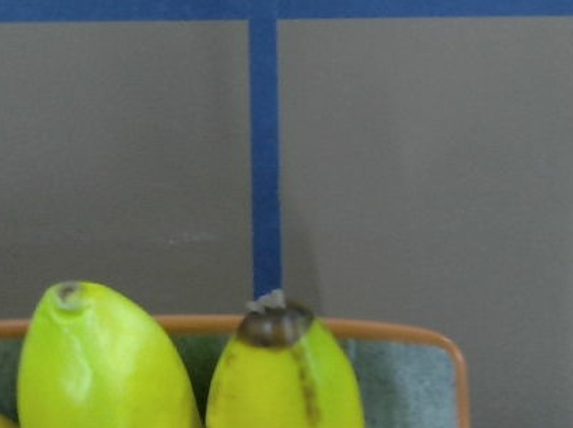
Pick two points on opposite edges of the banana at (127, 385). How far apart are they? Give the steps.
Physical span ~ 4.1 cm
Edge pixels: (17, 385), (191, 385)
Apparent span = 191 - 17 = 174 px
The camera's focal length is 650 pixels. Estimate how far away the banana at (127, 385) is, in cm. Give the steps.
Distance from the camera = focal length * physical span / apparent span = 650 * 4.1 / 174 = 15.3 cm
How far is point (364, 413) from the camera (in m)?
0.185
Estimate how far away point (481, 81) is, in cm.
24.5
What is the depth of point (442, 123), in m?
0.244
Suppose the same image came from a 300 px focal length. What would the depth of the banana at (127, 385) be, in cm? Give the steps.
Distance from the camera = focal length * physical span / apparent span = 300 * 4.1 / 174 = 7.1 cm
